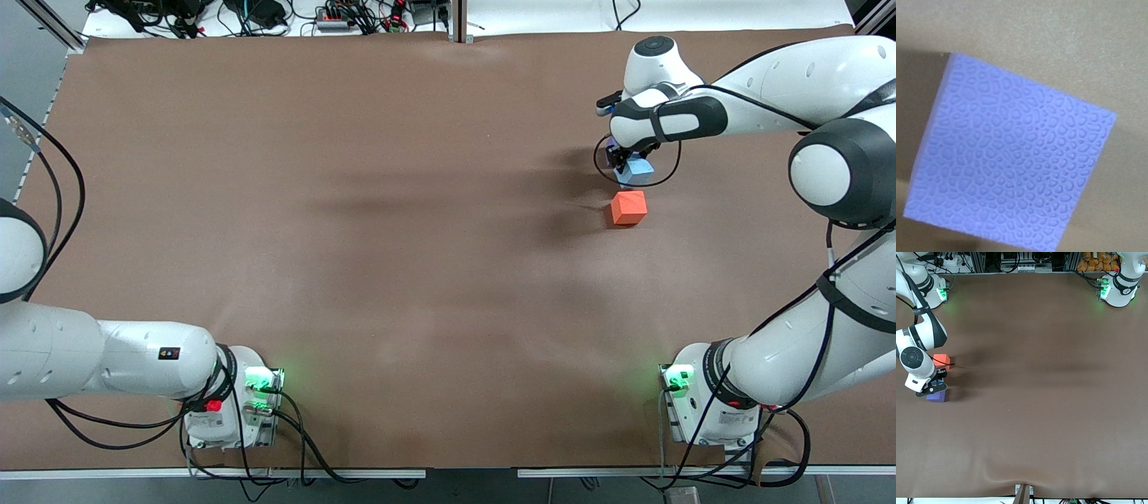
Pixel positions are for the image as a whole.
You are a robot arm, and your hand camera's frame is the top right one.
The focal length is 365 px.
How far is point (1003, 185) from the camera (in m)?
0.12
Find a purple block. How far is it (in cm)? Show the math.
Pixel: (1009, 165)
Edge pixels: (924, 133), (1084, 186)
Size in pixels = sqrt((1084 - 924)**2 + (186 - 133)**2) = 169 px
Physical size ~ 5.8 cm
Depth = focal length * physical size / size in pixels = 365 * 5.8 / 169 = 12.5 cm
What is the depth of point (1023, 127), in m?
0.12
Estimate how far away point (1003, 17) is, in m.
0.16
